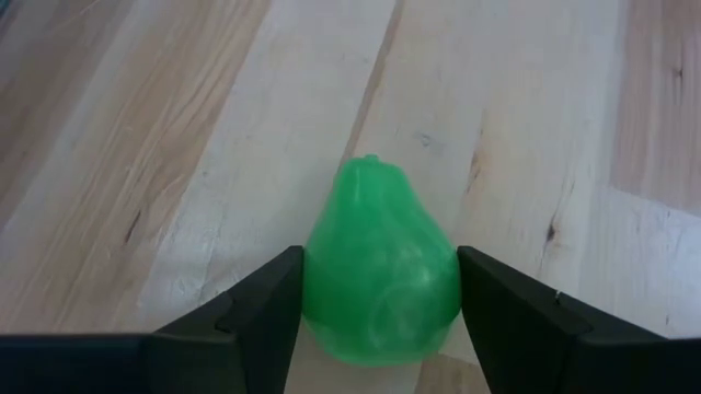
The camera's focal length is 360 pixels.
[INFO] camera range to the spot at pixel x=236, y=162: 4.0 in
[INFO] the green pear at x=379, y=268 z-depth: 3.4 in
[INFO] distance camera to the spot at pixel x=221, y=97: 4.1 in
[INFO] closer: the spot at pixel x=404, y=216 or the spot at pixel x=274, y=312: The spot at pixel x=274, y=312
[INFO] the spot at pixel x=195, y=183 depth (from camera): 3.9 in
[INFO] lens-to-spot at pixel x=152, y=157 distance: 3.9 in
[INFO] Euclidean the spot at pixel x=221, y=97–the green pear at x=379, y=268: 2.7 in
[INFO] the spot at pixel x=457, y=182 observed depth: 4.2 in
